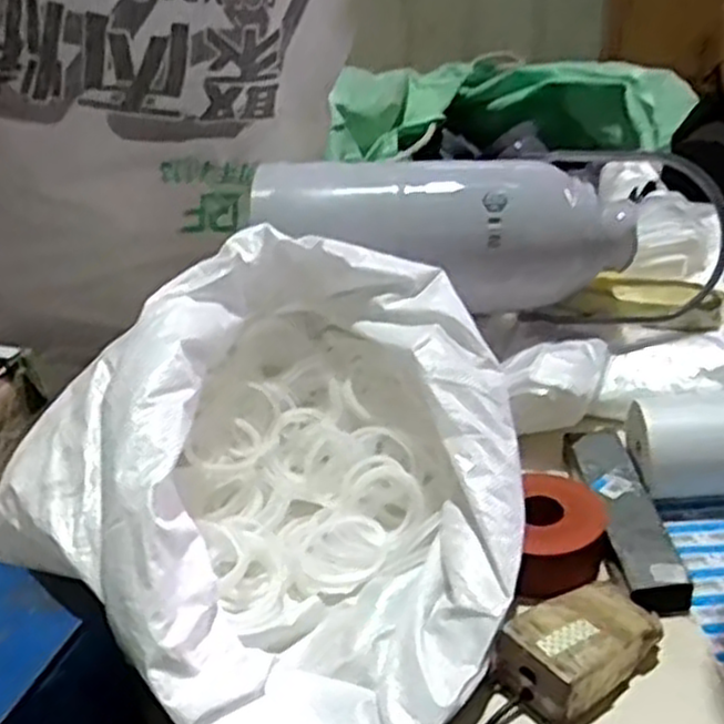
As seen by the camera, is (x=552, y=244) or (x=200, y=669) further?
(x=552, y=244)

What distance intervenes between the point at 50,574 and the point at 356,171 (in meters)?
0.450

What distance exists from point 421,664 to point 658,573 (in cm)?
19.5

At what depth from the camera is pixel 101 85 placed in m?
0.817

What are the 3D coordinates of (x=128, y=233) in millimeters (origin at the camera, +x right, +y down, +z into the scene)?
(-248, -135, 913)

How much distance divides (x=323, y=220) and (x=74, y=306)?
0.292 m

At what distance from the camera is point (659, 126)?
1849 mm

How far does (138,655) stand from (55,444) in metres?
0.195

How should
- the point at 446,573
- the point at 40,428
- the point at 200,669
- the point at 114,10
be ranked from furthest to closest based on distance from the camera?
the point at 114,10 > the point at 40,428 > the point at 446,573 > the point at 200,669

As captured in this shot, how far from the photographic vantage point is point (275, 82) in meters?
0.910

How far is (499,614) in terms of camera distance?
0.554 meters

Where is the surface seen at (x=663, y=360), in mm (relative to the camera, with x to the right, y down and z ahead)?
(282, 0, 804)

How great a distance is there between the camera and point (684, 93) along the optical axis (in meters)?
1.912

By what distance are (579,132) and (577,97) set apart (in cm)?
8.3

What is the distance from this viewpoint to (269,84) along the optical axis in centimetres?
90.7

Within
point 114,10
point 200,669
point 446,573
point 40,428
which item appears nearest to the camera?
point 200,669

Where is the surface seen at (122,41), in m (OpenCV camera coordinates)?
(-0.217, -0.289, 0.795)

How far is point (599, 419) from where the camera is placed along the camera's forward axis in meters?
0.818

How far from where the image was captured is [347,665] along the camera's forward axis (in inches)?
22.32

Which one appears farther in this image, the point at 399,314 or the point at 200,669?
the point at 399,314

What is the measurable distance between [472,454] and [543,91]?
166.0 centimetres

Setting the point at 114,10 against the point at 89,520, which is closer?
the point at 89,520

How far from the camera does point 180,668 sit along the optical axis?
514mm
